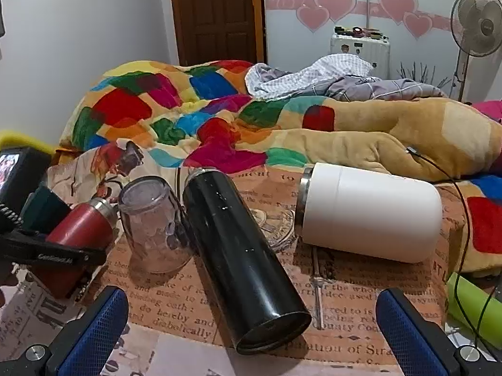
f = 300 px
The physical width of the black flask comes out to 0.056 m.
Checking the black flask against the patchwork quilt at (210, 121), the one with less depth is the black flask.
